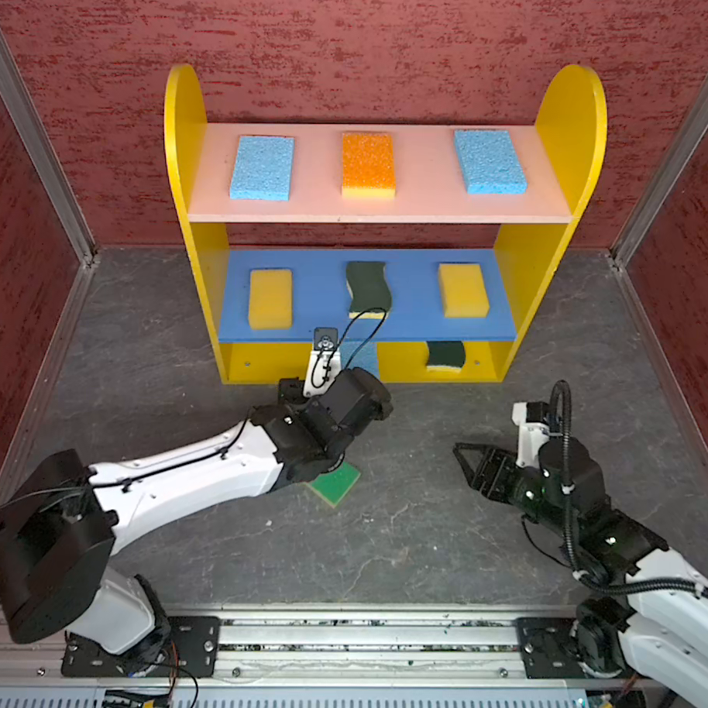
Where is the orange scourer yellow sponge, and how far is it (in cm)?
(367, 159), 74.8 cm
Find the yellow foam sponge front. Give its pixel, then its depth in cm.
(465, 294), 93.9 cm
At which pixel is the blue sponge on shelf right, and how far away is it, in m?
(489, 163), 0.759 m
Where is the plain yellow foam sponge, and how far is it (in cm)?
(270, 290), 95.3 cm
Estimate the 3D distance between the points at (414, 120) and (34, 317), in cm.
81.3
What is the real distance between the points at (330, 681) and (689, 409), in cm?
79.6
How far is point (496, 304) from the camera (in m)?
0.948
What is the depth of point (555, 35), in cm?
89.1
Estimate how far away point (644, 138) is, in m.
1.047
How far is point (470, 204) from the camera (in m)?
0.729
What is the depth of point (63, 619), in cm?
46.0
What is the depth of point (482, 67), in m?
0.936
